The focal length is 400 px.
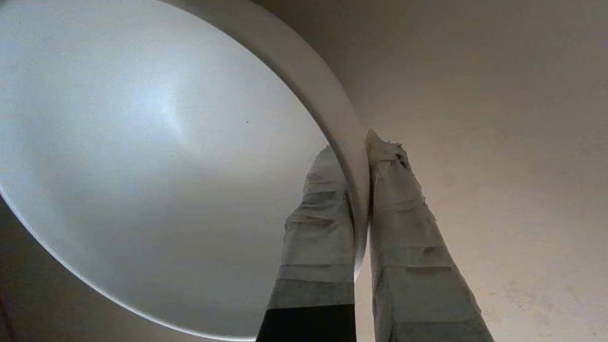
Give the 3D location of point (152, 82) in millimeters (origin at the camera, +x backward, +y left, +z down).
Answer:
(-211, 79, -46)

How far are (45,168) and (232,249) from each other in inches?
4.00

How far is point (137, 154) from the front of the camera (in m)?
0.226

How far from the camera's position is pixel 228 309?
0.671 feet

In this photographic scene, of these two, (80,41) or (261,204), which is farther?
(261,204)

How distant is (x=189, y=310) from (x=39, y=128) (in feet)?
0.377

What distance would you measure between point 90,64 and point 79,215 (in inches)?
3.12

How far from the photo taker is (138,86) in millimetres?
209

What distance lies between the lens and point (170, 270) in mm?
221

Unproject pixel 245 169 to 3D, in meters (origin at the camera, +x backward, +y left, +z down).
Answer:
(-0.233, 0.033, -0.001)

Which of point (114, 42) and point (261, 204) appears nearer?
point (114, 42)

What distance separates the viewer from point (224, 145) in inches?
9.17

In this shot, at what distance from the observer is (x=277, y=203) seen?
8.76 inches

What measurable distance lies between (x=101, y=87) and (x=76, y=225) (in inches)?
2.87

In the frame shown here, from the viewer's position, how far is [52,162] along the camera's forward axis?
0.203 metres

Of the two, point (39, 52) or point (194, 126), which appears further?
point (194, 126)

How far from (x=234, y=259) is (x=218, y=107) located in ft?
0.277

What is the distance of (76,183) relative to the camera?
0.698ft

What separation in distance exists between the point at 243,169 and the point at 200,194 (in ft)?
0.095

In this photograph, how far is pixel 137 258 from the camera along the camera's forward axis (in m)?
0.220

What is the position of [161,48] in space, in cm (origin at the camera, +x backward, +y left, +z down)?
(-19.2, 6.7, -5.8)
